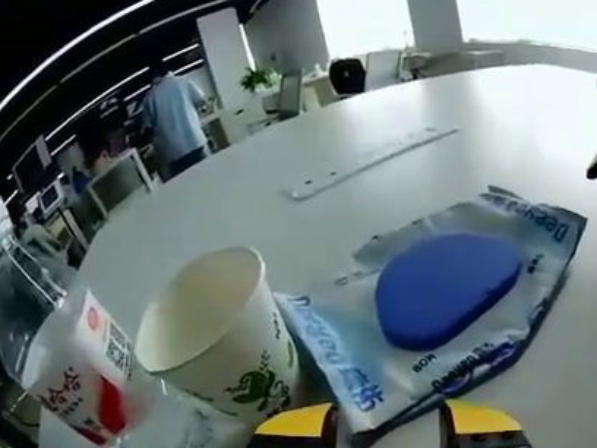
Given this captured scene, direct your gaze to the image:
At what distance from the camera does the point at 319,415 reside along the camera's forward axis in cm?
9.2

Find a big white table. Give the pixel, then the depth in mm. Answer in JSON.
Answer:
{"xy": [495, 120], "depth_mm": 447}

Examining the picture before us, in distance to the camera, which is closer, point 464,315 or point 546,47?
point 464,315

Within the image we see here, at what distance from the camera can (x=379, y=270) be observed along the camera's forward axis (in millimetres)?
209

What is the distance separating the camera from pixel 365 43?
10.933 feet

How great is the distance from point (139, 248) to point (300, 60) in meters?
5.067

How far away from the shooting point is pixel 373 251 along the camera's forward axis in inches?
8.83

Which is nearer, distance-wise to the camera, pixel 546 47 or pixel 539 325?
pixel 539 325

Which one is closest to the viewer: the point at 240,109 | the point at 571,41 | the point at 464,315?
the point at 464,315

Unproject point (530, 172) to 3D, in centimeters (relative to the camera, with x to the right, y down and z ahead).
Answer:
(25.1, -7.0, 27.3)

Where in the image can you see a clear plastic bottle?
[19,299]

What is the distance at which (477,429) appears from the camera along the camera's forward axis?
70mm

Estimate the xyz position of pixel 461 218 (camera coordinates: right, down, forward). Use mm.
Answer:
(128, -7, 222)

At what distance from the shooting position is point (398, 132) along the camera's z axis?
19.72 inches

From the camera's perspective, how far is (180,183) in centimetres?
72.7

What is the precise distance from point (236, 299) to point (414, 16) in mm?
3366

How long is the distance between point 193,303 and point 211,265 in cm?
2.3

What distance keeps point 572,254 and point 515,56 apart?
2585mm

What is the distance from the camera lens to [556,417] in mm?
85
